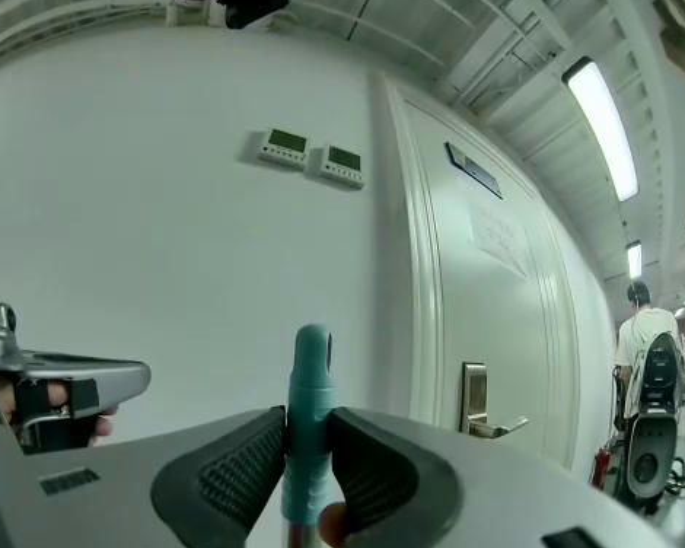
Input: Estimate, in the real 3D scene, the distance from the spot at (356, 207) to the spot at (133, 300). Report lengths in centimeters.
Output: Approx. 37.4 cm
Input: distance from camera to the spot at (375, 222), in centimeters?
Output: Approx. 40.6 cm
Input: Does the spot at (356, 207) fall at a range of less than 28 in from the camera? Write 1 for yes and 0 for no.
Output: 1
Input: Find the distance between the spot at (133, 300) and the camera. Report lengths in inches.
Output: Approx. 7.6 in
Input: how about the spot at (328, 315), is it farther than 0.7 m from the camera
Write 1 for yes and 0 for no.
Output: 0
